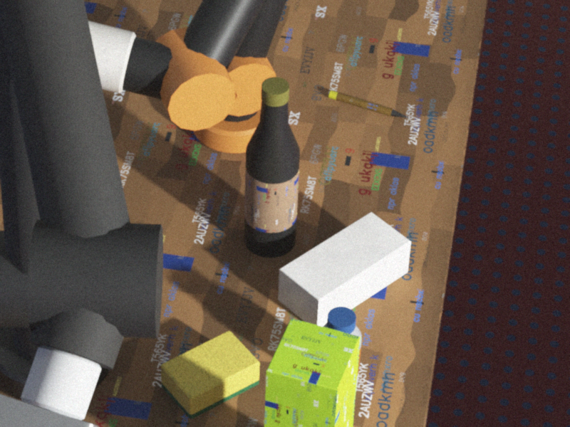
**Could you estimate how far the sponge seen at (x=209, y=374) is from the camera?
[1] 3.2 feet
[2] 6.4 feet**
2

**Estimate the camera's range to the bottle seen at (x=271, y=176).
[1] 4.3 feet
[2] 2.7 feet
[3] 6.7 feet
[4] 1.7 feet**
3

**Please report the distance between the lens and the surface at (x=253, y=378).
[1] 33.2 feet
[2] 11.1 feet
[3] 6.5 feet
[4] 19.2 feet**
3

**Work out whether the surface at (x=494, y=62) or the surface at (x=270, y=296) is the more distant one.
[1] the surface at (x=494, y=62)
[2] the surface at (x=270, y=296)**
1

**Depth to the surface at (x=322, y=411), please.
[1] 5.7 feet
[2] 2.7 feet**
1

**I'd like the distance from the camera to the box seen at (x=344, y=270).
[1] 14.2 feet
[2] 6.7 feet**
2

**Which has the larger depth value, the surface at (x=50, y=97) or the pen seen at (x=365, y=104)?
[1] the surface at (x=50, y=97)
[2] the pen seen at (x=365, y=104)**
2

